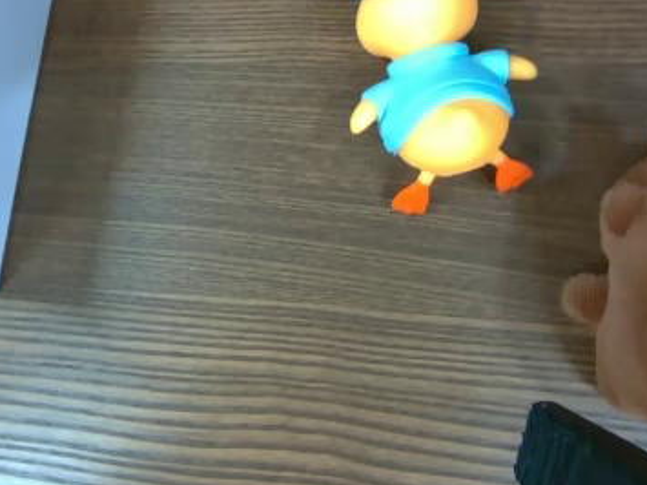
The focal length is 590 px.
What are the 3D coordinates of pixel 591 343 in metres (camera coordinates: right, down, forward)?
(0.118, 0.045, 0.286)

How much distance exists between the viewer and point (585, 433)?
87mm

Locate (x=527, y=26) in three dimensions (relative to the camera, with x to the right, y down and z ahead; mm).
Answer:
(94, -101, 283)

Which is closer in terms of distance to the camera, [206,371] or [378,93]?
[378,93]

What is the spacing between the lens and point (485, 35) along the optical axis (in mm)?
284

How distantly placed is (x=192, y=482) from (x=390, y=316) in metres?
0.129

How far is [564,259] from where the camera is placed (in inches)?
11.23

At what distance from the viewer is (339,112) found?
28.8 centimetres

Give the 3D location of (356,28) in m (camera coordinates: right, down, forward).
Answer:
(0.015, -0.104, 0.287)

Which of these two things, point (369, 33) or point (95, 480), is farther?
point (95, 480)

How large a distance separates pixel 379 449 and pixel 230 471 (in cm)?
7.3

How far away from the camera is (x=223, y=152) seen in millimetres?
291

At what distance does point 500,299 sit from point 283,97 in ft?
0.458

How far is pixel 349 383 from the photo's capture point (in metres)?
0.291

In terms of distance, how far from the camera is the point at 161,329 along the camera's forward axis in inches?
11.59

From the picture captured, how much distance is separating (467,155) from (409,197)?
0.038 m

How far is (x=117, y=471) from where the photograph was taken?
0.297 meters

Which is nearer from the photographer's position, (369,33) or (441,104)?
(441,104)

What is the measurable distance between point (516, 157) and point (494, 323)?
0.077 m

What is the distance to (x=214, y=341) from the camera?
0.293 metres

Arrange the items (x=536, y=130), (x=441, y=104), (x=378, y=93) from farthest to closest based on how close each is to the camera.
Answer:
(x=536, y=130) → (x=378, y=93) → (x=441, y=104)

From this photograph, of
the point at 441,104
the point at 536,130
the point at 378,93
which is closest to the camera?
the point at 441,104

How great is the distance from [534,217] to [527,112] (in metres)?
0.049
